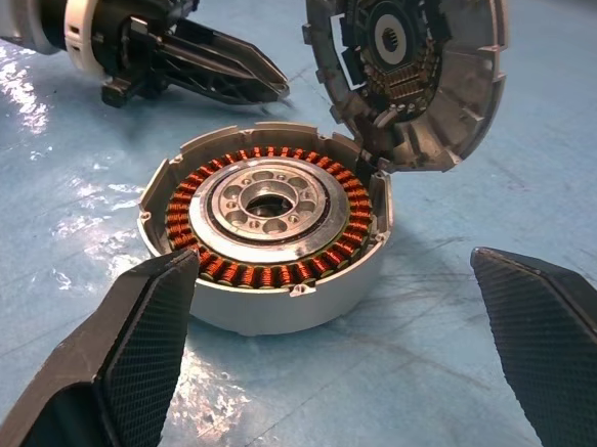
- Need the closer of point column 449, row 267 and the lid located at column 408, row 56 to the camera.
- The lid located at column 408, row 56.
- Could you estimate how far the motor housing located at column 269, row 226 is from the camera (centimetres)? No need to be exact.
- 15 centimetres.
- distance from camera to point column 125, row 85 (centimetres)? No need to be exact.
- 23 centimetres.
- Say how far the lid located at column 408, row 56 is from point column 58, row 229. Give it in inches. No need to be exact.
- 7 inches.
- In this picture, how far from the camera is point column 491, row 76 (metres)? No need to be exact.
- 0.10 metres.
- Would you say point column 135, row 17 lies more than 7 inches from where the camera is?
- Yes.
